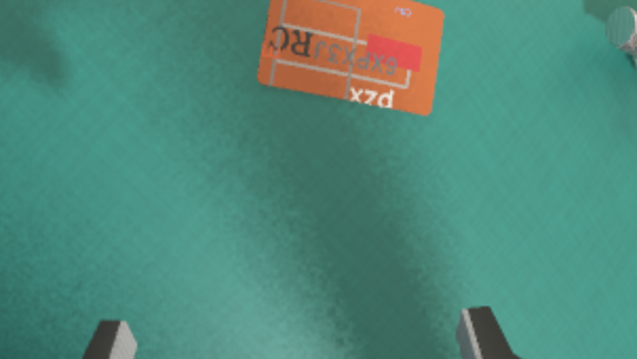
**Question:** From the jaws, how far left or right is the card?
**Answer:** Right: 25 mm.

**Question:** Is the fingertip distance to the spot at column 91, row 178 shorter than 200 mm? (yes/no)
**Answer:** Yes.

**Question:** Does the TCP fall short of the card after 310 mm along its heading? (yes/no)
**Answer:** No.

